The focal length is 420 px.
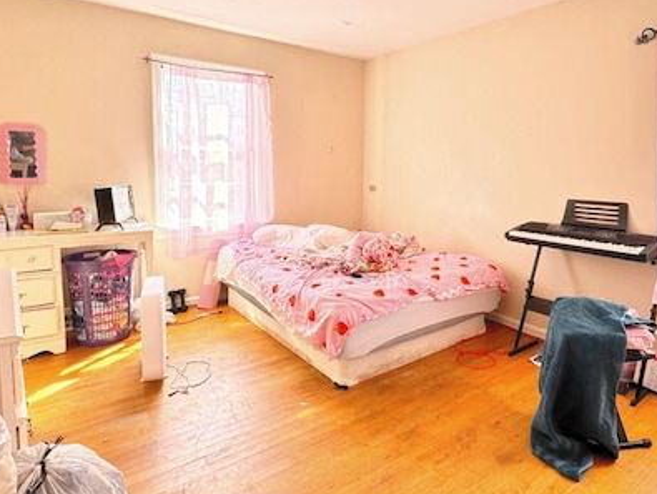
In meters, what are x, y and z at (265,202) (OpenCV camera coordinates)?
(-0.57, -0.47, 4.27)

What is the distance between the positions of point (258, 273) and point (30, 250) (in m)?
1.44

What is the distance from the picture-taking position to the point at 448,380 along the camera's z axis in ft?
8.64

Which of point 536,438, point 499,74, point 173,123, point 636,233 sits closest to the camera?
point 536,438

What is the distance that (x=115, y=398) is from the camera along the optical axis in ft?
8.85

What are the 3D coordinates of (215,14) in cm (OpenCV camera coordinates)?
(-90, -194, 350)

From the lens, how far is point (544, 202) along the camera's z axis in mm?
2996

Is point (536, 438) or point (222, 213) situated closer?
point (536, 438)

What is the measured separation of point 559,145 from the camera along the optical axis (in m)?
2.83

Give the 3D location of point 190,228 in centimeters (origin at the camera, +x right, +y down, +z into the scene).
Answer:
(-117, -20, 400)

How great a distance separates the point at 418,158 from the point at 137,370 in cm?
293

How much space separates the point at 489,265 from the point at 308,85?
8.79 ft

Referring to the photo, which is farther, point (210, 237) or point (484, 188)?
point (210, 237)

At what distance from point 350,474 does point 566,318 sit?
47.4 inches

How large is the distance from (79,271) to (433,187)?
2.95 m

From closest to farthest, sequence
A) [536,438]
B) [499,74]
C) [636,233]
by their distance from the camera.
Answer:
1. [536,438]
2. [636,233]
3. [499,74]

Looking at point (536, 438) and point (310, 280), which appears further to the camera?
point (310, 280)

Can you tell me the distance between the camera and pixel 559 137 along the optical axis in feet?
9.23

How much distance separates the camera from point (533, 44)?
2.88m

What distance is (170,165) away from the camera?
3.86 m

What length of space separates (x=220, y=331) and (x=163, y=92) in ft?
6.70

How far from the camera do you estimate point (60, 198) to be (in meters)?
3.62

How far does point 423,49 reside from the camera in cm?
390
